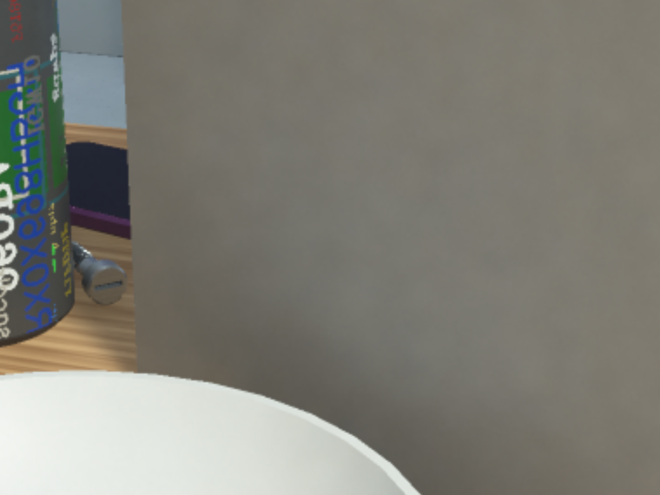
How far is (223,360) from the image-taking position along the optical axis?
44.2 cm

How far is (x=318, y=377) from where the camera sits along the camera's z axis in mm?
409

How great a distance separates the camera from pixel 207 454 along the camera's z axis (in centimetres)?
39.1

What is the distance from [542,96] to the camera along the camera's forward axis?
32.5cm

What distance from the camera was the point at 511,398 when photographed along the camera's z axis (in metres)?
0.35

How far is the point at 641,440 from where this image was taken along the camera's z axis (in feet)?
1.07

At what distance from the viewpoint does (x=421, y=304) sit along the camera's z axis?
0.37 metres

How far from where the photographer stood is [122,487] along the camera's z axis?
0.39 metres
